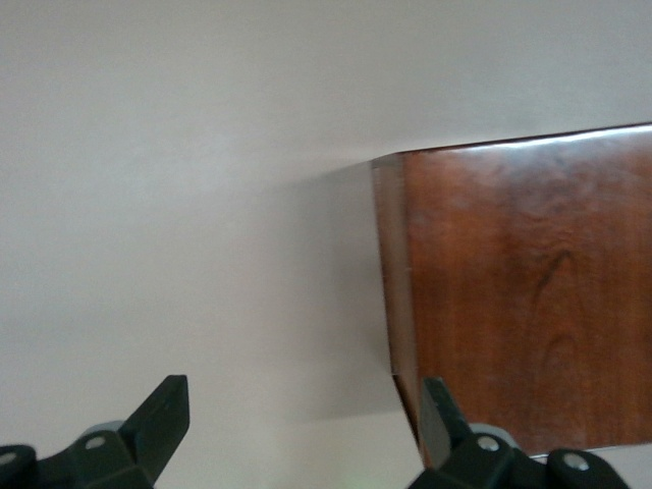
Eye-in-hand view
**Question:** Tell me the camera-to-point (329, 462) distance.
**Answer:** It's about 66.5 cm away.

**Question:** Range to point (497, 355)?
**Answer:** 40.8 cm from the camera.

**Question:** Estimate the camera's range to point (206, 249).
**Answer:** Estimated at 59.6 cm.

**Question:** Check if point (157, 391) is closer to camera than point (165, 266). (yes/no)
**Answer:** Yes.

